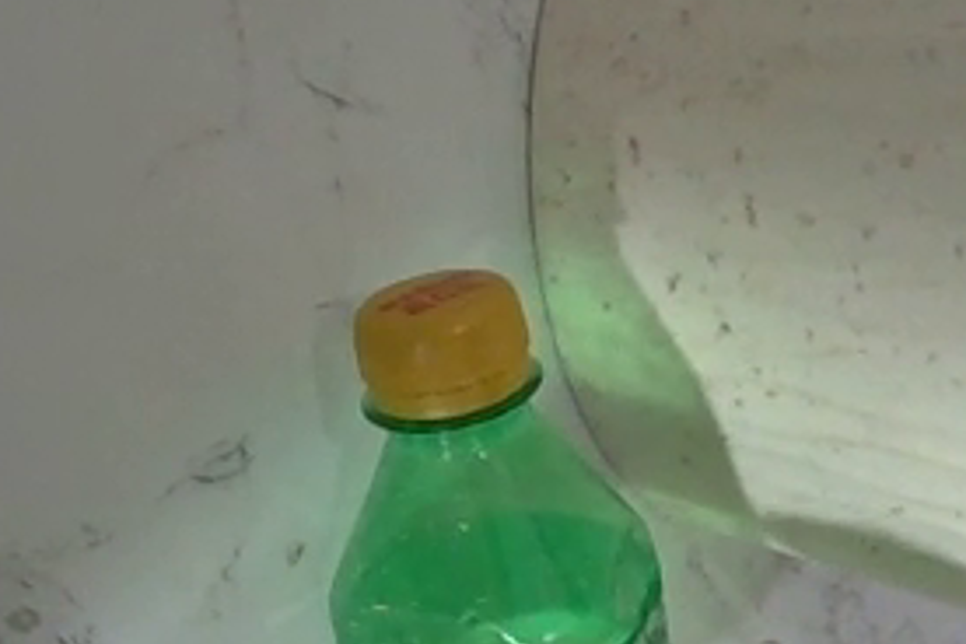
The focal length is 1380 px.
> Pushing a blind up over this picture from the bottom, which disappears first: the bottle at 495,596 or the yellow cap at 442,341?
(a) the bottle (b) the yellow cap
a
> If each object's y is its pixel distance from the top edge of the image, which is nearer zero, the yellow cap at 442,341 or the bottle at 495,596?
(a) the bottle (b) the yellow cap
b
